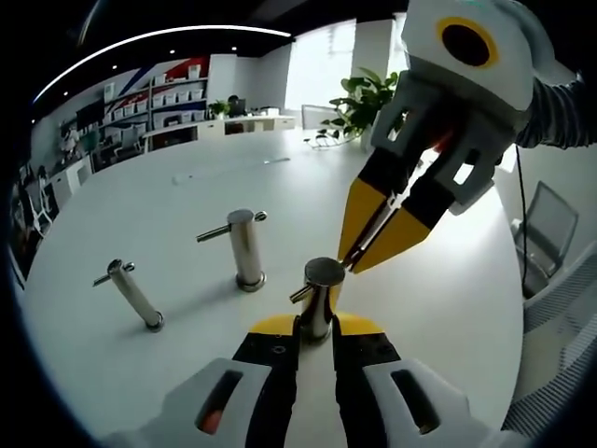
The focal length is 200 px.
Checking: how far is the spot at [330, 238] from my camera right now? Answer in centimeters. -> 22.6 centimeters
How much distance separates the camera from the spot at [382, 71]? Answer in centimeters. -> 189.8 centimeters
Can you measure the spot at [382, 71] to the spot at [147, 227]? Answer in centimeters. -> 293.9 centimeters
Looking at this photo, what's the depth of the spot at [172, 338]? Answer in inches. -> 4.0 inches
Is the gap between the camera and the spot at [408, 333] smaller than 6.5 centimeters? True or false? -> false
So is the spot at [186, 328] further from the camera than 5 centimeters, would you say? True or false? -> true
